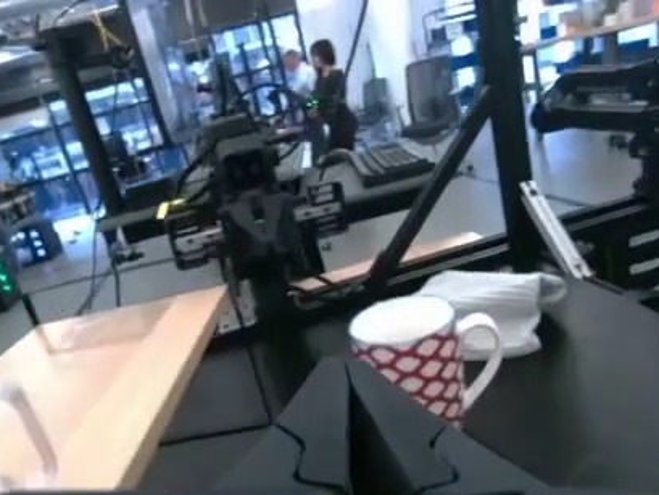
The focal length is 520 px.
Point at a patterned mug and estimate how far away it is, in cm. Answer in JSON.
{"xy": [410, 332], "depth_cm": 38.5}
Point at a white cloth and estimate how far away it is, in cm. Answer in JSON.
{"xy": [509, 297], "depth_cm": 52.6}
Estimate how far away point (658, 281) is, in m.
0.782
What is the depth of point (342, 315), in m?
0.719
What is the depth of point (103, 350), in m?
0.408
